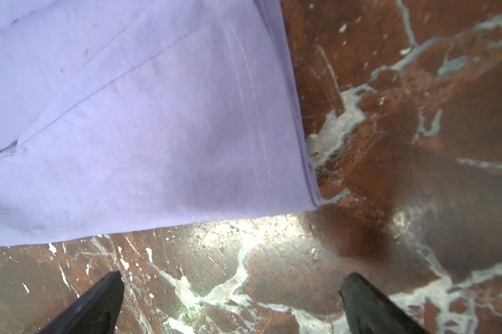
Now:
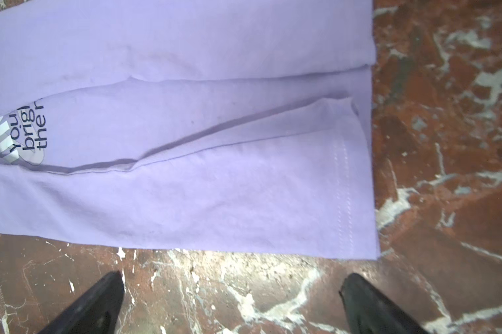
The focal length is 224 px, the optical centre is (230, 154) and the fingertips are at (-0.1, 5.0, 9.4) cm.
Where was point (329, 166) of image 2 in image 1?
[227, 79]
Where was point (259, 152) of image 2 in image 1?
[139, 86]
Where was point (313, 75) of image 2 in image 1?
out of view
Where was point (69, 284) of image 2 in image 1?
[23, 286]
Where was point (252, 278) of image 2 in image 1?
[181, 257]
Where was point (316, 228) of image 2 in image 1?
[228, 178]
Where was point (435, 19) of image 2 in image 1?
out of view
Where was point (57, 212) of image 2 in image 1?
out of view
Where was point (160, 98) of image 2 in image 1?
[22, 49]
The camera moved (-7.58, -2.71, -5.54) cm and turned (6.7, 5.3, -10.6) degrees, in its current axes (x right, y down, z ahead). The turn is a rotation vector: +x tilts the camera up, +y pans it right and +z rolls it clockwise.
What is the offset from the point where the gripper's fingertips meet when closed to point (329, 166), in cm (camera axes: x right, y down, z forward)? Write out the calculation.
In image 1: (227, 79)
Lens distortion: small
With the camera's turn undone = (227, 79) rotated by (-6.7, -5.3, 10.6) degrees = (218, 106)
Disparity in x = 218 − 329 = -111 px
Pixels from centre = 218 − 230 = -12 px
Depth = (focal length × move right − pixels from centre × move ahead) / disparity = (224 × (-7.58) − (-12) × (-5.54)) / (-111) = (-1697.92 − 66.48) / (-111) = -1764.4 / (-111) = 15.9 cm
Right of the camera = (x − centre x) × depth / focal length = (329 − 230) × 15.9 / 224 = 7.0 cm
Down from the camera = (y − centre y) × depth / focal length = (166 − 154) × 15.9 / 224 = 0.9 cm
Offset = (right, down, depth) − fingertips = (7.0, 0.9, 15.9) − (-0.1, 5.0, 9.4) = (7.1, -4.1, 6.5) cm
Would the fingertips close on that exact spot? no
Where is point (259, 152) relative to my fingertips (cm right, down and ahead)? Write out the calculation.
In image 1: (139, 86)
Lens distortion: small
With the camera's turn undone = (139, 86) rotated by (-6.7, -5.3, 10.6) degrees = (129, 94)
Disparity in x = 129 − 259 = -130 px
Pixels from centre = 129 − 230 = -101 px
Depth = (focal length × move right − pixels from centre × move ahead) / disparity = (224 × (-7.58) − (-101) × (-5.54)) / (-130) = (-1697.92 − 559.54) / (-130) = -2257.46 / (-130) = 17.4 cm
Right of the camera = (x − centre x) × depth / focal length = (259 − 230) × 17.4 / 224 = 2.3 cm
Down from the camera = (y − centre y) × depth / focal length = (152 − 154) × 17.4 / 224 = -0.2 cm
Offset = (right, down, depth) − fingertips = (2.3, -0.2, 17.4) − (-0.1, 5.0, 9.4) = (2.4, -5.2, 8.0) cm
Would the fingertips close on that exact spot? no
